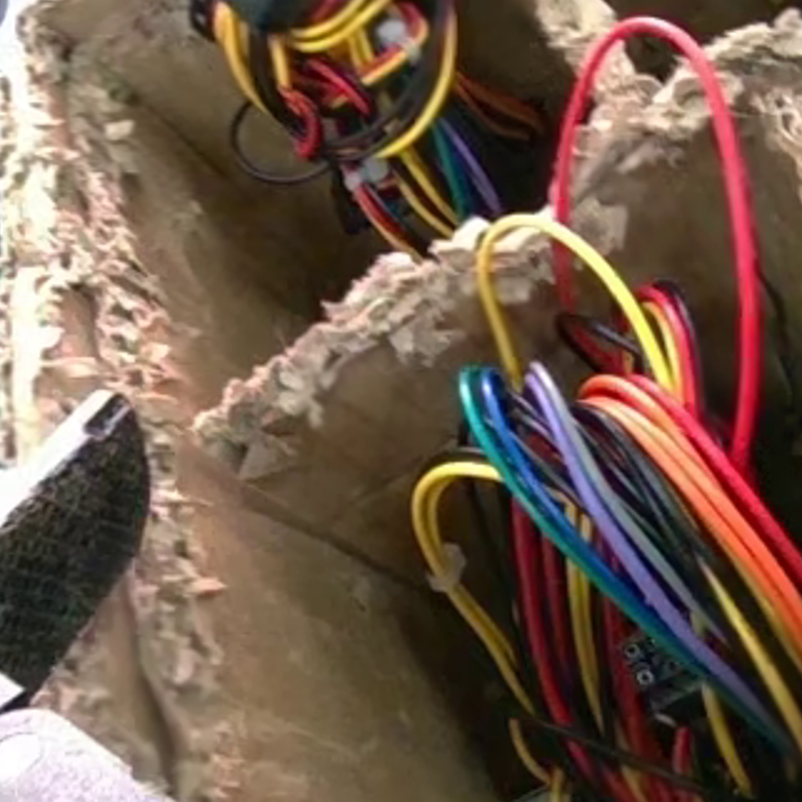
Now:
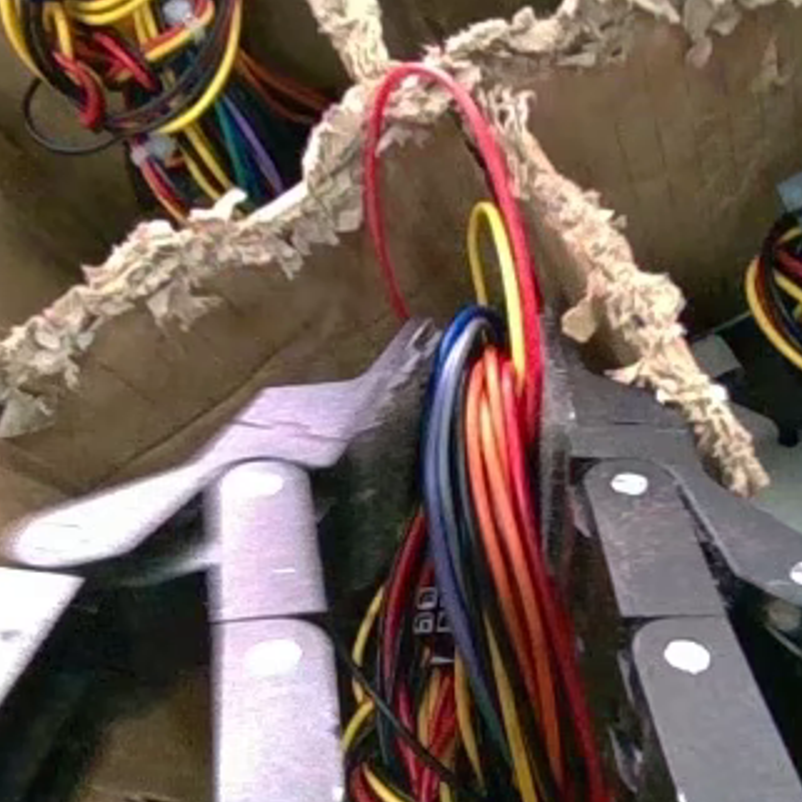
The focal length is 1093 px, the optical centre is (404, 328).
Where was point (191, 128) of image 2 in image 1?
[406, 151]
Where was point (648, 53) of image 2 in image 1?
out of view
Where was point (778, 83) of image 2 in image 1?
out of view
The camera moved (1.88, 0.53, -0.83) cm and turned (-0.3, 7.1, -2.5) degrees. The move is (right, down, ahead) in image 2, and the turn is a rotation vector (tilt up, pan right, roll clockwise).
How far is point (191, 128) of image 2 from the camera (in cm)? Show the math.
In image 1: (406, 151)
Lens distortion: small
Corrected for the turn = (406, 151) rotated by (0.3, -7.1, 2.5) degrees = (278, 141)
Shift in x = 278 - 191 = 87 px
Pixels from centre = 278 - 404 = -126 px
Depth = (focal length · move right - pixels from centre · move ahead) / shift = (1093 · 1.88 - (-126) · (-0.83)) / 87 = (2054.84 - 104.58) / 87 = 1950.26 / 87 = 22.4 cm
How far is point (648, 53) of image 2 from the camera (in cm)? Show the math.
In image 1: out of view, so can't triangulate
Depth by eye ≈ 18.3 cm
